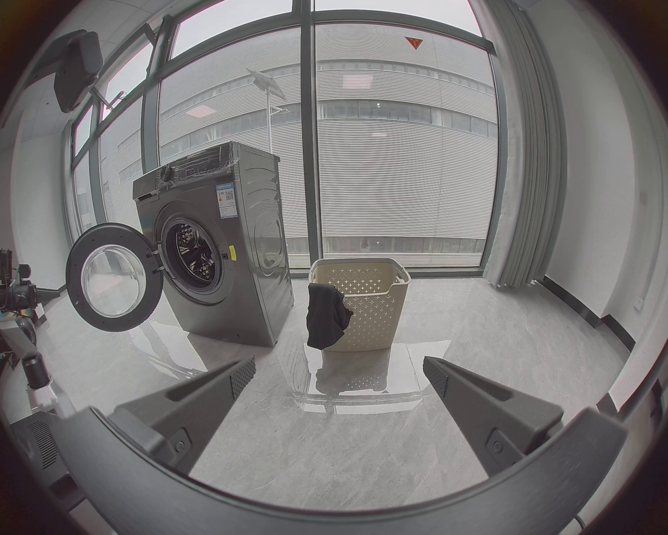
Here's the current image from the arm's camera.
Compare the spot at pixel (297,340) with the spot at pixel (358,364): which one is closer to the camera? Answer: The spot at pixel (358,364)
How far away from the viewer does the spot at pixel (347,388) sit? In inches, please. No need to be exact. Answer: 24in
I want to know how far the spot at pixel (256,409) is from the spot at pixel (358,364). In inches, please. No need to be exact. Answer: 17in
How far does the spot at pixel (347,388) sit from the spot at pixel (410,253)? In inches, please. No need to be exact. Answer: 43in
